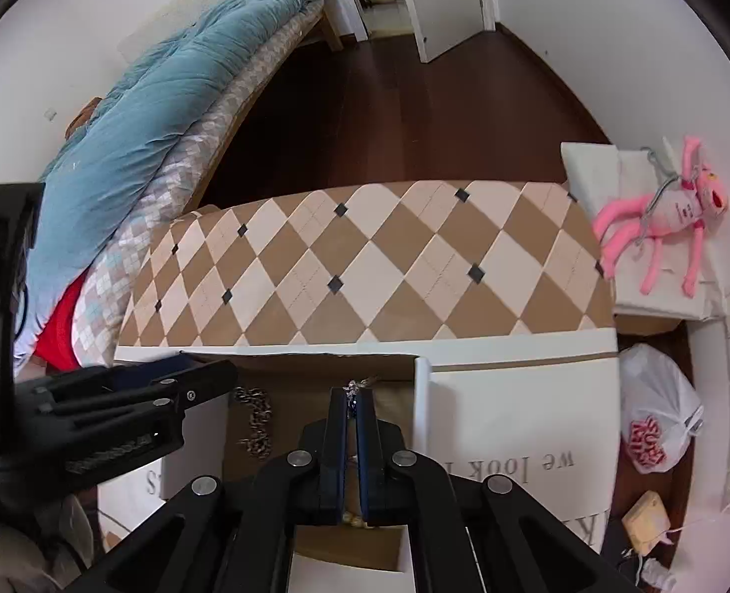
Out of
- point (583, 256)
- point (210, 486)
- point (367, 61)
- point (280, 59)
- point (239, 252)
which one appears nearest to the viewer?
point (210, 486)

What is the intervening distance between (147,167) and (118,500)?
0.534 meters

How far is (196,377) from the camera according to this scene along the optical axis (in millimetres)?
118

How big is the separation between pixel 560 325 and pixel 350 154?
3.246 ft

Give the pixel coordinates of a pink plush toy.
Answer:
[662, 225]

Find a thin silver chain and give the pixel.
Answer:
[355, 387]

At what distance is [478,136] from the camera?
91.7cm

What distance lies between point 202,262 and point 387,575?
0.372m

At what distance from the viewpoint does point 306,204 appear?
318 mm

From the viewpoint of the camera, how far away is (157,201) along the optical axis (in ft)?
1.447

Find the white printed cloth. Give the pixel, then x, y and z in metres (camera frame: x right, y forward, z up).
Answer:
(517, 429), at (0.110, 0.185, -0.092)

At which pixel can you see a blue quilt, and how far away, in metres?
(154, 115), 0.386 metres

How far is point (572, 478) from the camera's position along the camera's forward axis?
0.156 meters

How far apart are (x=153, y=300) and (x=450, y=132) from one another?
3.405 ft

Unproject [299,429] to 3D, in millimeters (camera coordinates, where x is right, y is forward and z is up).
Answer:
(-51, 221, -104)

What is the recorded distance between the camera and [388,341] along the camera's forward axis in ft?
0.776

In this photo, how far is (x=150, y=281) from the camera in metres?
0.350

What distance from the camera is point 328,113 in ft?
3.846

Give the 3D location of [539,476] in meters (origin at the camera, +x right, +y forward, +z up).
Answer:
(0.127, 0.165, -0.125)

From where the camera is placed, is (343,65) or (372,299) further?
(343,65)

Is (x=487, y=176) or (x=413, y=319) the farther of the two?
(x=487, y=176)
